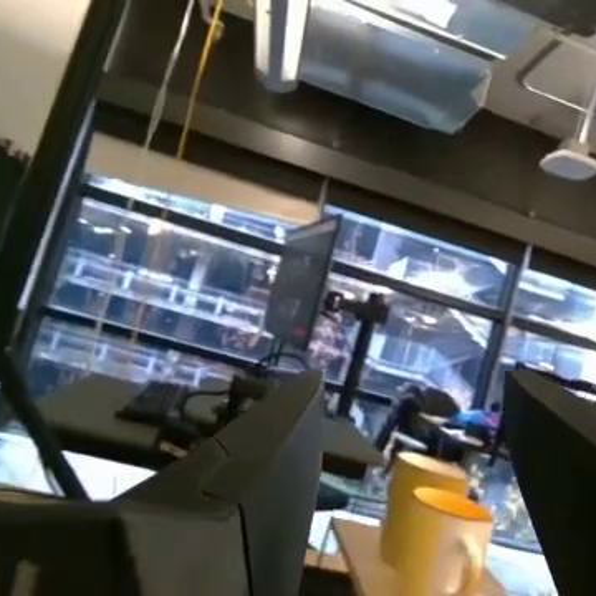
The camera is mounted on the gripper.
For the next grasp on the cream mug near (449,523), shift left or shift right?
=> right
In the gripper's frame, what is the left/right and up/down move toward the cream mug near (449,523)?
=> 6.3 cm right, 32.1 cm down
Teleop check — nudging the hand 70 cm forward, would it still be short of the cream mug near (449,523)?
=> no
